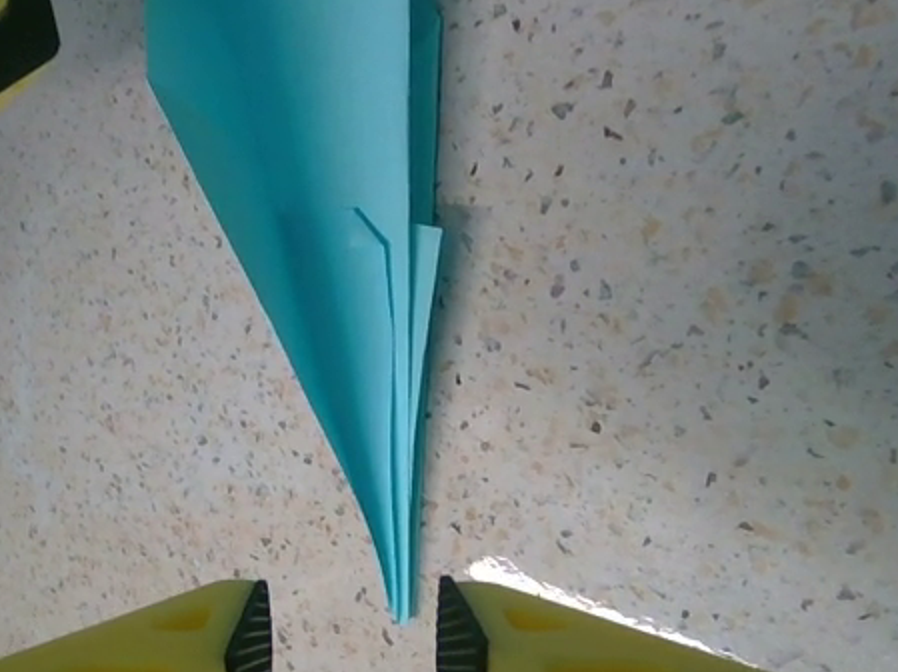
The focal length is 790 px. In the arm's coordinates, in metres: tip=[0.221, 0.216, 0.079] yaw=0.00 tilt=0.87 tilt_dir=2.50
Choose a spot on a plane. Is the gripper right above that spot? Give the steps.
Plane: pixel (301, 99)
Going straight down, the gripper lands at: (622, 516)
Error right in the image ≈ -0.069 m
Error up in the image ≈ 0.090 m
Image right, in the arm's axes = (cos(yaw), sin(yaw)) = (cos(0.00), sin(0.00)) = (1.000, 0.000)
Image up, in the arm's axes = (-sin(yaw), cos(yaw)) = (0.000, 1.000)
Move = error right · image right + error up · image up = -0.069 · (1.000, 0.000) + 0.090 · (0.000, 1.000) = (-0.069, 0.090) m
Goal = tip + move = (0.221, 0.216) + (-0.069, 0.090) = (0.152, 0.306) m
Length of the move = √((-0.069)² + 0.090²) = 0.113 m
Lined up (within 0.02 m)? 0.113 ≥ 0.02, so no
